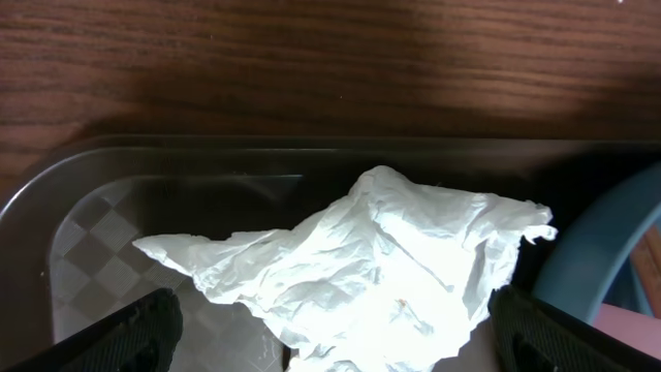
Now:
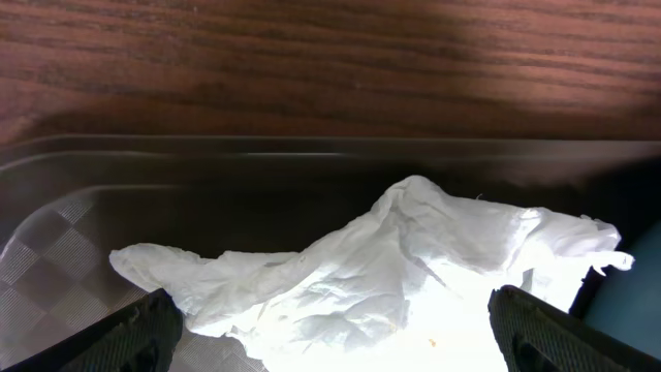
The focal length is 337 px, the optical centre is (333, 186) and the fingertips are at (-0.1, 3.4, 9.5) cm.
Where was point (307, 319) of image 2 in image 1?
[299, 284]
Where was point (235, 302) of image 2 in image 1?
[243, 274]
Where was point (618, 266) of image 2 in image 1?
[545, 236]
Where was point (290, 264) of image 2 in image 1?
[284, 240]
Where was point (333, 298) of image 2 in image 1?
[319, 266]
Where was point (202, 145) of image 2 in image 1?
[217, 143]
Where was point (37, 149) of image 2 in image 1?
[87, 146]
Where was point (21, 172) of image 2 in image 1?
[74, 165]
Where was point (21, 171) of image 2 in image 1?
[74, 164]
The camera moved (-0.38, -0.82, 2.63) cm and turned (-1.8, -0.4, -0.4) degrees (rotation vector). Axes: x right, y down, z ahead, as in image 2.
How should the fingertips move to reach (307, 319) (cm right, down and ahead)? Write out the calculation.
Same point in image 1: (299, 284)
Lens distortion: small
Corrected for the turn = (299, 284) rotated by (1.8, 0.4, 0.4) degrees = (301, 272)
Disparity in y = 272 - 319 = -47 px
Pixels from centre = 272 - 186 = 86 px
Depth = (focal length · move down - pixels from centre · move ahead) / disparity = (337 · (-0.82) - 86 · 2.63) / (-47) = (-276.34 - 226.18) / (-47) = -502.52 / (-47) = 10.7 cm
Right of the camera = (x - centre x) · depth / focal length = (307 - 333) · 10.7 / 337 = -0.8 cm
Down from the camera = (y - centre y) · depth / focal length = (319 - 186) · 10.7 / 337 = 4.2 cm
From the fingertips = (right, down, depth) - fingertips = (-0.8, 4.2, 10.7) - (-0.1, 3.4, 9.5) = (-0.7, 0.8, 1.2) cm
Would the fingertips close on that exact spot? maybe
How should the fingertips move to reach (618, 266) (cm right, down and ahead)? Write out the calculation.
Same point in image 1: (545, 236)
Lens distortion: small
Corrected for the turn = (545, 236) rotated by (1.8, 0.4, 0.4) degrees = (547, 227)
Disparity in x = 547 - 618 = -71 px
Pixels from centre = 547 - 333 = 214 px
Depth = (focal length · move right - pixels from centre · move ahead) / disparity = (337 · (-0.38) - 214 · 2.63) / (-71) = (-128.06 - 562.82) / (-71) = -690.88 / (-71) = 9.7 cm
Right of the camera ≈ 8.4 cm
Down from the camera ≈ 2.3 cm
From the fingertips = (right, down, depth) - fingertips = (8.4, 2.3, 9.7) - (-0.1, 3.4, 9.5) = (8.5, -1.1, 0.2) cm
Would the fingertips close on that exact spot? no
